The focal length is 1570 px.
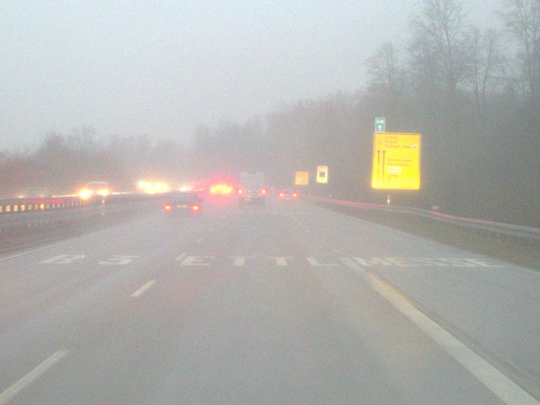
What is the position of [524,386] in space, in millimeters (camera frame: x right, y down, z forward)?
(1956, 1400, 12022)

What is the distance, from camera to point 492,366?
43.9 feet

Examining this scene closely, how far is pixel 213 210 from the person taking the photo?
6877 centimetres

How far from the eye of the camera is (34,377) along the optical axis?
1206 cm

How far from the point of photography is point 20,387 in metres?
11.8

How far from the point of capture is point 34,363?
13.6m

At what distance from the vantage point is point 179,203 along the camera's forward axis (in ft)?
226

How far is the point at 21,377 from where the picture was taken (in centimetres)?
1202

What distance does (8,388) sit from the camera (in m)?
11.8

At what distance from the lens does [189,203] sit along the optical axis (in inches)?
2713
